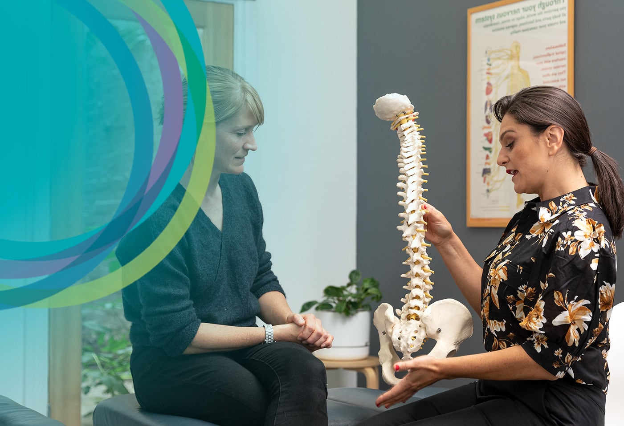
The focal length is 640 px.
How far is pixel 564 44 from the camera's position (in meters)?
2.39

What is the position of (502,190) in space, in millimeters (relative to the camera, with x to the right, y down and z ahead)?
(777, -93, 2609)

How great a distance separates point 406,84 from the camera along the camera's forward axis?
302 centimetres

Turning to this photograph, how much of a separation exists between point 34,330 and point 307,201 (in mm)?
1543

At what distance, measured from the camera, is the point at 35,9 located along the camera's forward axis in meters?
1.69

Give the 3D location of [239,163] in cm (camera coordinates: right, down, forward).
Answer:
(-17, -12, 155)

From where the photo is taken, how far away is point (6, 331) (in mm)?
1725

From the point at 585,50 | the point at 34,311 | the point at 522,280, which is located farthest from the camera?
the point at 585,50

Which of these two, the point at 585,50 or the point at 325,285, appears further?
the point at 325,285

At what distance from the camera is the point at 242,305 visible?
5.02 feet

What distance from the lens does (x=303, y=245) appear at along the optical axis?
308cm

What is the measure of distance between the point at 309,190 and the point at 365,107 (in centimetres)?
52

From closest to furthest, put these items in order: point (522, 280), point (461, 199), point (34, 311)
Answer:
point (522, 280)
point (34, 311)
point (461, 199)

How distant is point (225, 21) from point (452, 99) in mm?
1049

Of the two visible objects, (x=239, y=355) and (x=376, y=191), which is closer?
(x=239, y=355)

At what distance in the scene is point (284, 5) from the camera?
2.99 m

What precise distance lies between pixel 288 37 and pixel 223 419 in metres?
2.07

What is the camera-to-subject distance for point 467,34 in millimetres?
2756

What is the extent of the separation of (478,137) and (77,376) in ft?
5.91

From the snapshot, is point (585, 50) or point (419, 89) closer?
point (585, 50)

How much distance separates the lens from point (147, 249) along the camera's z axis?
140 centimetres

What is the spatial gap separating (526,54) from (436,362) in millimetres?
1661

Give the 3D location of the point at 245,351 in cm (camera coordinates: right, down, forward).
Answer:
(-15, 32, 147)
